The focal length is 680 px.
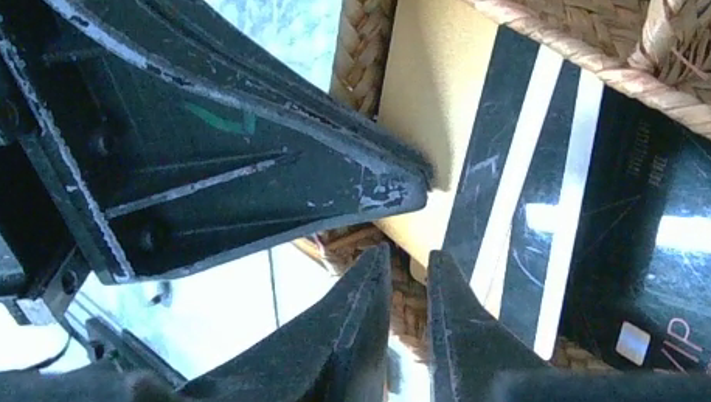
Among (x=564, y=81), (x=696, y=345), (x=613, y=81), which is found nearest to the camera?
(x=613, y=81)

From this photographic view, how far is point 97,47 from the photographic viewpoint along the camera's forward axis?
15.4 cm

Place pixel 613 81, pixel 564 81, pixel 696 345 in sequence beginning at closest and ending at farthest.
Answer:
pixel 613 81 < pixel 564 81 < pixel 696 345

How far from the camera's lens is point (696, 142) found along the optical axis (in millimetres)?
152

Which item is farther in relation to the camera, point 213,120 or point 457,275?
point 213,120

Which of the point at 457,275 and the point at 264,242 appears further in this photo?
the point at 264,242

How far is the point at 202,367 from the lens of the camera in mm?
519

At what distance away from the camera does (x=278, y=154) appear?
0.573 ft

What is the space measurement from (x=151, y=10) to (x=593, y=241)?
127mm

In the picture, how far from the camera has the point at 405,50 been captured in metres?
0.181

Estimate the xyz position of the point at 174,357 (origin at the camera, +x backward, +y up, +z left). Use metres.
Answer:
(-0.568, -0.126, 0.144)

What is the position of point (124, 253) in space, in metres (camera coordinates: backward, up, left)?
(-0.177, -0.013, 0.057)

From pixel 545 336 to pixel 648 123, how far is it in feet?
0.199

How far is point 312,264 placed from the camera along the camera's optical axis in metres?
0.345

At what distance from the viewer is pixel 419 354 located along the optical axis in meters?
0.193

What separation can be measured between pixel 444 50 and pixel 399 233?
0.062 m

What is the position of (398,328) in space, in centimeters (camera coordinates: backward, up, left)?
(-19.7, -3.7, -1.3)

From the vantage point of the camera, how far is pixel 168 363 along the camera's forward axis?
1.911 ft

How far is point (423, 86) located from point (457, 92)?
12 millimetres

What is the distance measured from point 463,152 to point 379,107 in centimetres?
3.4

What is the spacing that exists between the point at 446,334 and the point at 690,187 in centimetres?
9.7

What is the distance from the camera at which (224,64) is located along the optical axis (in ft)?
0.538
